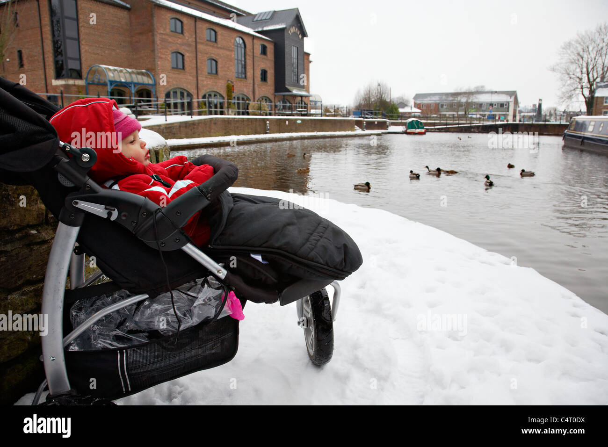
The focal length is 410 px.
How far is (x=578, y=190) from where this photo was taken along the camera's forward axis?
36.8ft

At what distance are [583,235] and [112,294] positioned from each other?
7.16 meters

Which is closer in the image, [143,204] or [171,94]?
[143,204]

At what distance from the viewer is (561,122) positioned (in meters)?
58.6

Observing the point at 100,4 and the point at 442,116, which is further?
the point at 442,116

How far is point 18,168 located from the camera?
1.42m

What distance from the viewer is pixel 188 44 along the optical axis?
1238 inches

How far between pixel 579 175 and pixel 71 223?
1657 cm

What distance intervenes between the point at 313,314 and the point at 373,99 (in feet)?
245

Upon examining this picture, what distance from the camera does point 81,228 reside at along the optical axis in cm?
166

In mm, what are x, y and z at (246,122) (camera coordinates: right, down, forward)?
(-3929, -6855, 27703)

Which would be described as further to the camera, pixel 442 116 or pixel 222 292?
pixel 442 116

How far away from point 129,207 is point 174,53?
108 feet

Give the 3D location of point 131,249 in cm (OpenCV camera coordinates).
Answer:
(-71, 11, 168)

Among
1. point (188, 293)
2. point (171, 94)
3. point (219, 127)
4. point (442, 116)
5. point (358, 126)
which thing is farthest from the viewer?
point (442, 116)

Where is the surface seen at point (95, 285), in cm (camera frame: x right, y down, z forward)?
(-91, 27, 178)

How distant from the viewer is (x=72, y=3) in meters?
26.2

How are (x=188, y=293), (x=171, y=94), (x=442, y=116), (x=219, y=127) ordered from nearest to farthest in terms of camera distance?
(x=188, y=293) → (x=219, y=127) → (x=171, y=94) → (x=442, y=116)

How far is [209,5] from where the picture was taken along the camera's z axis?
140 feet

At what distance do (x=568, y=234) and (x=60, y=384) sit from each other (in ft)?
23.9

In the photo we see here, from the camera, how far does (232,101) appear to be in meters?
29.8

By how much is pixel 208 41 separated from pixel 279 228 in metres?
35.9

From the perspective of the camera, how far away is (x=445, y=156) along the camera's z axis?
20562mm
